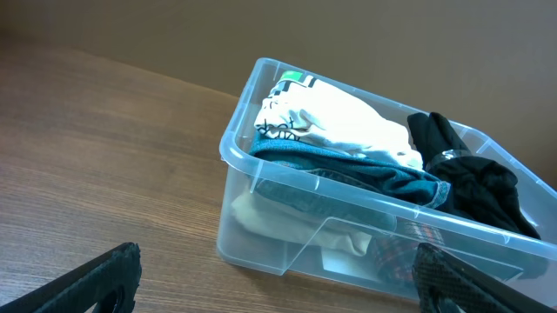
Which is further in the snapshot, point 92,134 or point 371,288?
point 92,134

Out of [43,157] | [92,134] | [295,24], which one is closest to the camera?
[43,157]

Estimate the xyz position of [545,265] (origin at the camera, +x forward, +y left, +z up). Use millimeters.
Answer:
(238, -225, -92)

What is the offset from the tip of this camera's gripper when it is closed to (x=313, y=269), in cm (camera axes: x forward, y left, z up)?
(18.4, -3.4, -7.7)

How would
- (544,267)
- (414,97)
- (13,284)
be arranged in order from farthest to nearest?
(414,97), (544,267), (13,284)

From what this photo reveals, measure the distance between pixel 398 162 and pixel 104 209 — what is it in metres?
0.285

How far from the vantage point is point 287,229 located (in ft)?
0.772

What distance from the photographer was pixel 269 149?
22.9 cm

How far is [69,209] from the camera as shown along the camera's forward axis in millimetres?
270

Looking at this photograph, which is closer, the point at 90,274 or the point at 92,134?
the point at 90,274

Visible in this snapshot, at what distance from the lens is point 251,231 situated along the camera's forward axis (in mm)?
241

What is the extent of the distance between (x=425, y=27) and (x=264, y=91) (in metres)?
0.335

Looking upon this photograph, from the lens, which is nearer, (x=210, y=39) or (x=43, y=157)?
(x=43, y=157)

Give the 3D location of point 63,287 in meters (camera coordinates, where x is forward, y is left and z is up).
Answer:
(0.064, 0.050, -0.030)

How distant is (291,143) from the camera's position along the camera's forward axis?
229 mm

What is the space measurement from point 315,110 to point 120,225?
0.216 meters

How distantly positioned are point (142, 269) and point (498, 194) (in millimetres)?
364

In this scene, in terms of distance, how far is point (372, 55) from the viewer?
547 millimetres

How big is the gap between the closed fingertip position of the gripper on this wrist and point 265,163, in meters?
0.100

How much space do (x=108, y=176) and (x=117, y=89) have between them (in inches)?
8.86

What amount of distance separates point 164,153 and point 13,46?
37.8 cm

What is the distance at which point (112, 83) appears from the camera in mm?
490

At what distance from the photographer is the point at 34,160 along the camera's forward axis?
30.4 cm

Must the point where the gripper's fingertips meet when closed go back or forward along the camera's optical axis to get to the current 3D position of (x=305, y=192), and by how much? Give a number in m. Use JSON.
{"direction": "forward", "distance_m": 0.107}

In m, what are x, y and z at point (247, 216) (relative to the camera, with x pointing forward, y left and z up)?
(0.231, 0.027, -0.049)

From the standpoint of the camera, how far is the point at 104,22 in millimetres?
525

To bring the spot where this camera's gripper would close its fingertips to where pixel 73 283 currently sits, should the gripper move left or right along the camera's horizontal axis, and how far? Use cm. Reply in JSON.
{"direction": "left", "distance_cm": 4.8}
